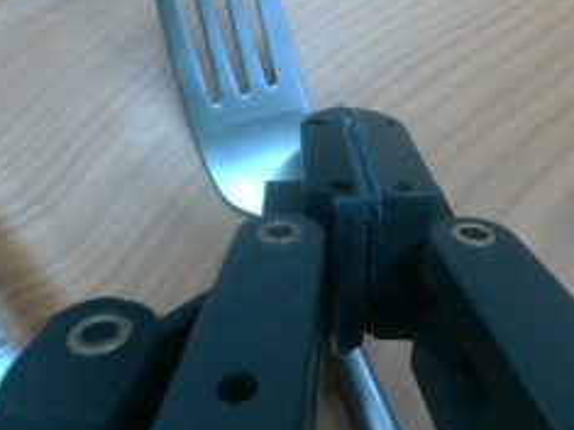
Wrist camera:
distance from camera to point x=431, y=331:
8.1 cm.
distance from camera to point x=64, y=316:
6.7 cm.
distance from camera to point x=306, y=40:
10.9 cm.
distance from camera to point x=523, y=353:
5.7 cm.
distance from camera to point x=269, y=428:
4.9 cm.
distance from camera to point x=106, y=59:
10.1 cm.
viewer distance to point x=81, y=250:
9.8 cm.
